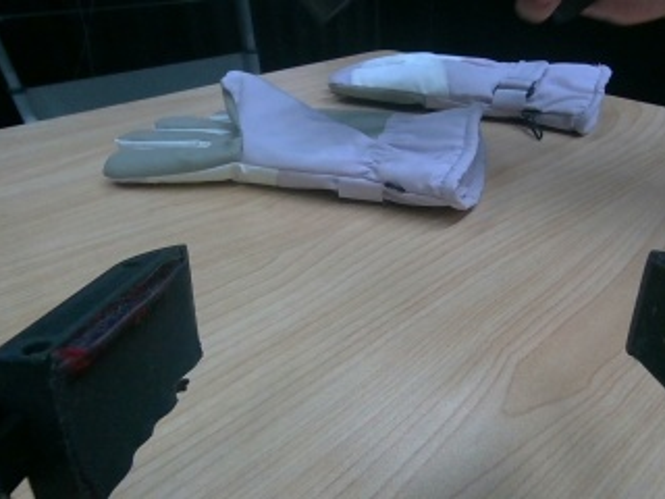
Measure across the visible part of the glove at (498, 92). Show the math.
Physical size ≈ 23.6 cm
Edge pixels: (329, 81), (601, 100)
Apparent size = √((601 - 329)² + (100 - 81)²) = 273 px
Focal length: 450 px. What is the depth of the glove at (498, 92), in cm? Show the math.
Distance = focal length · physical size / apparent size = 450 · 23.6 / 273 = 38.9 cm
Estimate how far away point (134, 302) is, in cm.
7.1
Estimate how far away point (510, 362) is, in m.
0.17
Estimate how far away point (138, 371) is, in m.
0.07
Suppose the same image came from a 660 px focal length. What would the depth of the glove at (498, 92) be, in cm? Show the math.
Distance = focal length · physical size / apparent size = 660 · 23.6 / 273 = 57.1 cm
